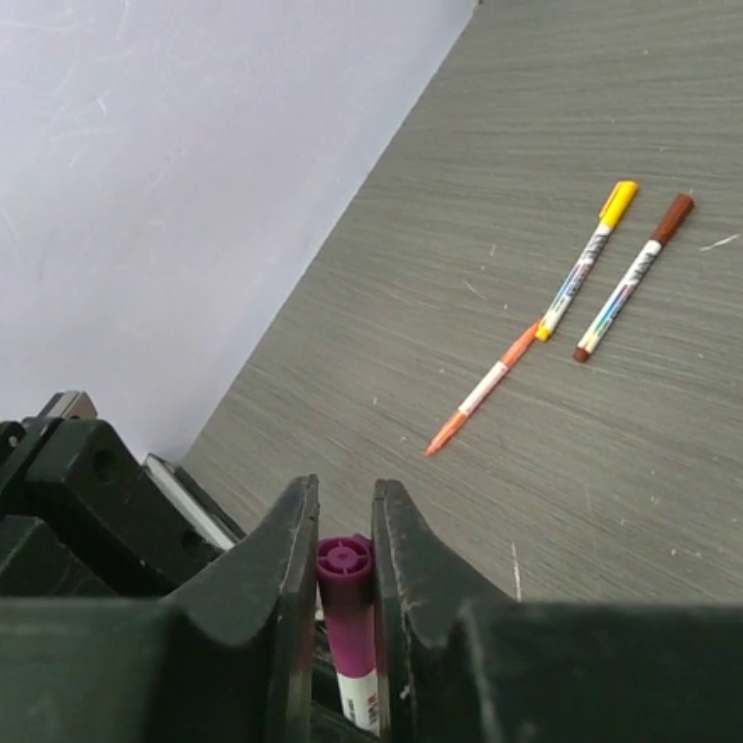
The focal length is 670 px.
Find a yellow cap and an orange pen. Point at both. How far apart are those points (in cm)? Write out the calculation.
Yellow cap: pixel (625, 190), depth ~ 49.1 cm
Orange pen: pixel (517, 351), depth ~ 49.8 cm
Offset in the image plane ~ 14.3 cm
Depth offset = 49.8 - 49.1 = 0.7 cm
Distance = sqrt(offset in the image plane**2 + depth offset**2) = sqrt(14.3**2 + 0.7**2) = 14.3 cm
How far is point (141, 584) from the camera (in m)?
0.160
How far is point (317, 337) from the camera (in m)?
0.666
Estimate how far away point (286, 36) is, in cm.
73.2
